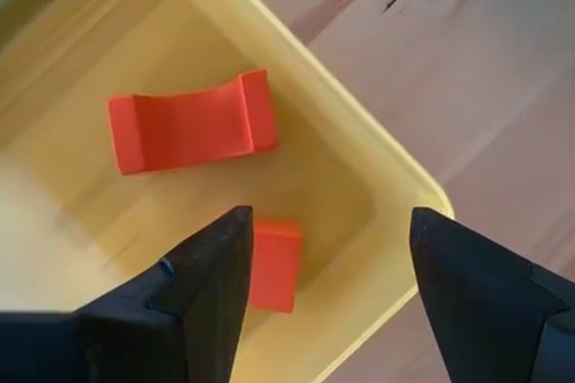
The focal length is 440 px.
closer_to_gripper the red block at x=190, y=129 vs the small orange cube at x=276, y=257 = small orange cube
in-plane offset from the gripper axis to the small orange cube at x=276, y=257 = left 19 mm, down 36 mm
